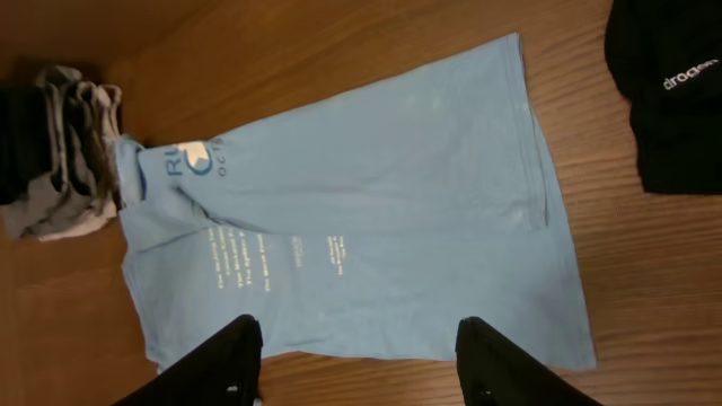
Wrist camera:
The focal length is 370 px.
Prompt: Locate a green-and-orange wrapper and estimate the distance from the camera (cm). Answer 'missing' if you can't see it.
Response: missing

